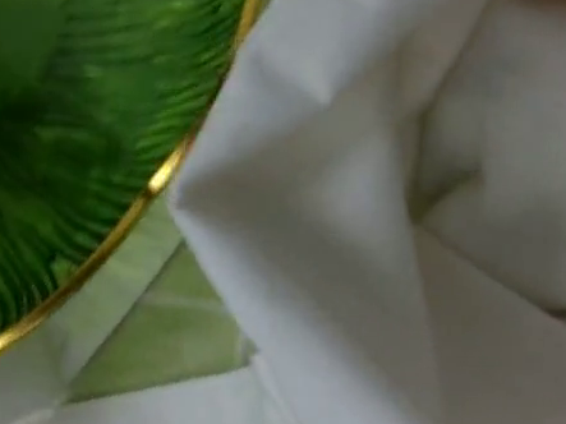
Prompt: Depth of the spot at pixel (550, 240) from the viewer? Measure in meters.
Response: 0.263 metres

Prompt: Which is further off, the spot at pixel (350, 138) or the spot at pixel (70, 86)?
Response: the spot at pixel (70, 86)

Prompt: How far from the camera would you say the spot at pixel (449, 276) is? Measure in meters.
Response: 0.261 metres

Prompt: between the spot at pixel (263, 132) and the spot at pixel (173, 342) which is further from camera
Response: the spot at pixel (173, 342)

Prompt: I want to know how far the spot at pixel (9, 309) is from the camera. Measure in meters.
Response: 0.280 metres

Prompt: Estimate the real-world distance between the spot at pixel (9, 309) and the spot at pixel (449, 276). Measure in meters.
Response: 0.106 metres

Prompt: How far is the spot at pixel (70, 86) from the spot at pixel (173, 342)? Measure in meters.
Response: 0.075 metres

